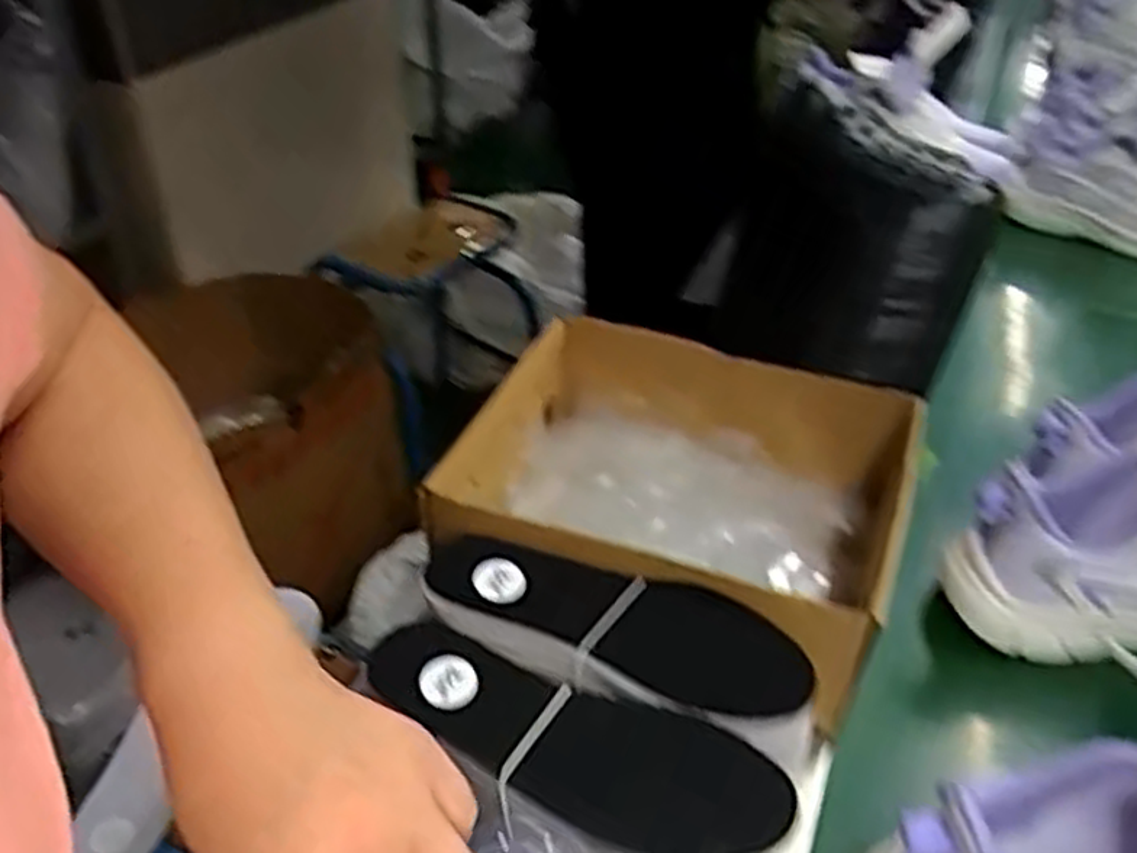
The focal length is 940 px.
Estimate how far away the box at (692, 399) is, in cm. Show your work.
Opposite edges: (480, 408), (887, 616)
Actual size ~ 29.7 cm
Size in the image = sqrt((887 - 480)**2 + (616 - 408)**2) = 457 px
Depth = focal length * actual size / size in the image = 940 * 29.7 / 457 = 61.1 cm
